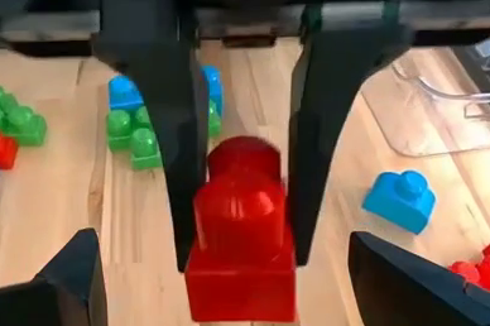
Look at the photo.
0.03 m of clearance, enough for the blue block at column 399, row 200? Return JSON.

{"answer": false}

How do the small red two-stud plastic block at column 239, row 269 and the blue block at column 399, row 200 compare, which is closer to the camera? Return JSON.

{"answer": "small red two-stud plastic block"}

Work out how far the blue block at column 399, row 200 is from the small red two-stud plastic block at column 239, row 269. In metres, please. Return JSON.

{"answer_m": 0.325}

